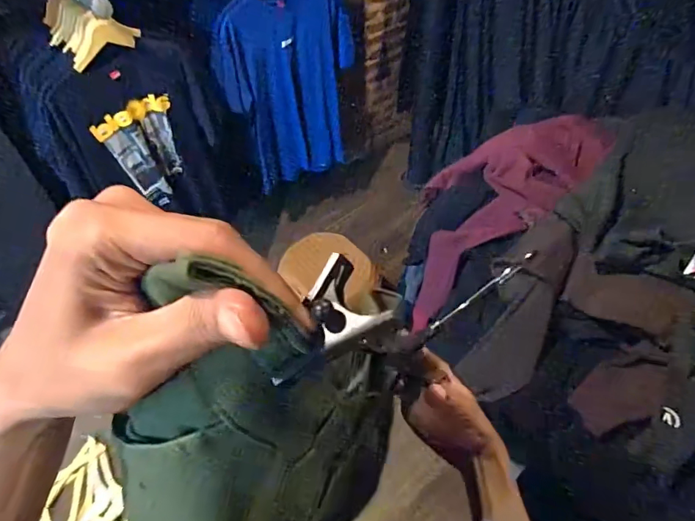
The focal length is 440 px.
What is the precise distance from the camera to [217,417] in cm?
16.7

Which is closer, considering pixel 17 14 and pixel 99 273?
pixel 99 273

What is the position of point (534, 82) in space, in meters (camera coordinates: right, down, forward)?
(0.611, -0.594, 1.507)

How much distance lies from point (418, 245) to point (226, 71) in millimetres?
908

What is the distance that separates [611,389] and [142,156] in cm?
131.8

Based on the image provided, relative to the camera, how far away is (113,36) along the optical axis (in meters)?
1.13

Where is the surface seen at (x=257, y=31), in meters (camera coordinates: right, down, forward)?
(-0.310, -0.777, 1.471)

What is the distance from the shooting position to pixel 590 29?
1.28 meters

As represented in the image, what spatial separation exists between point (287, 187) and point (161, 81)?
2.445 ft

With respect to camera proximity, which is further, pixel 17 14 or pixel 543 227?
pixel 17 14

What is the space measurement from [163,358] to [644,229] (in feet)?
2.45

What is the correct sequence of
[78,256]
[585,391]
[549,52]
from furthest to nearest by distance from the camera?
[549,52], [585,391], [78,256]

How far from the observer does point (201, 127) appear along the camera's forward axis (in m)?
1.49

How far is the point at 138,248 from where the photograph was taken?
139 mm

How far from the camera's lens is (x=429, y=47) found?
80.75 inches

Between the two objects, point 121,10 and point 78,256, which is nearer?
point 78,256

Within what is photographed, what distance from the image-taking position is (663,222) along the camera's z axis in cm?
67.9

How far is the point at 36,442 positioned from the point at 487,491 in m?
0.37

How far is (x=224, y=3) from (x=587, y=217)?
3.991 ft

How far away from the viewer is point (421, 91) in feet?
7.12

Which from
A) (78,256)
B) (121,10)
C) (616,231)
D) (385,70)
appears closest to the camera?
(78,256)

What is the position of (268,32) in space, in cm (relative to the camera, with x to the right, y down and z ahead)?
(-27.7, -78.5, 149.7)

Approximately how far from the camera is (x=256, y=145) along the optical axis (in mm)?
1715
